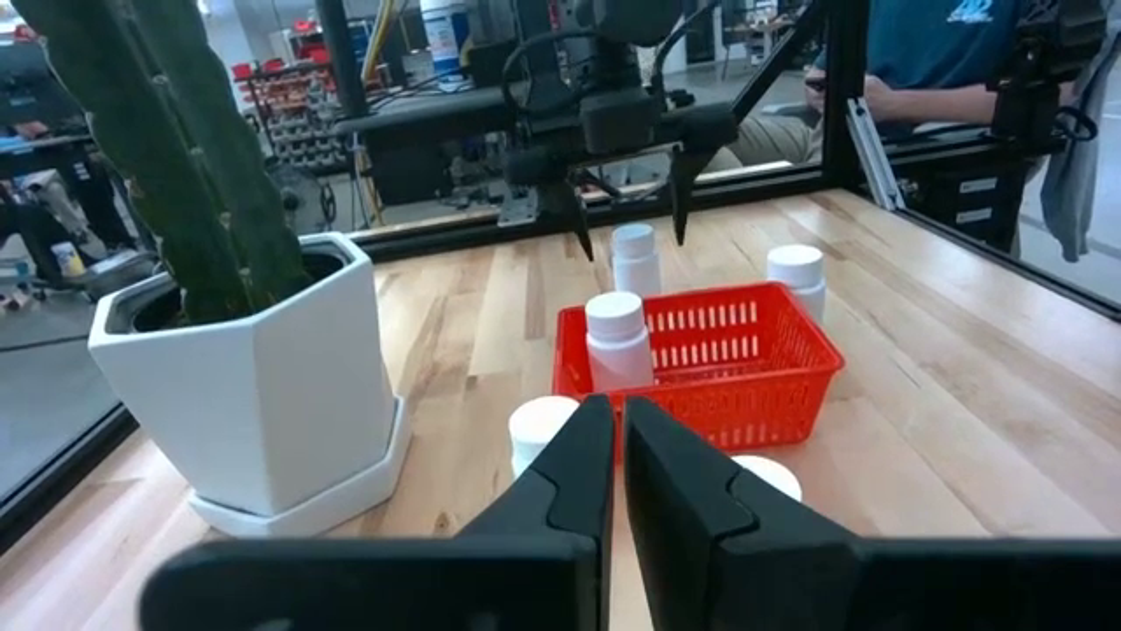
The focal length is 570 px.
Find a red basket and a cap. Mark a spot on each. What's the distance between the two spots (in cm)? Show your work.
Red basket: at (713, 335), depth ≈ 40.6 cm
Cap: at (796, 262), depth ≈ 38.9 cm
Gap across the image ≈ 7.3 cm
Depth gap = 40.6 − 38.9 = 1.7 cm
Straight-line distance = √(gap across the image² + depth gap²) = √(7.3² + 1.7²) = 7.5 cm
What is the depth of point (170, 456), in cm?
32.0
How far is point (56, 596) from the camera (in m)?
0.317
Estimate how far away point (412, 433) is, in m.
0.406
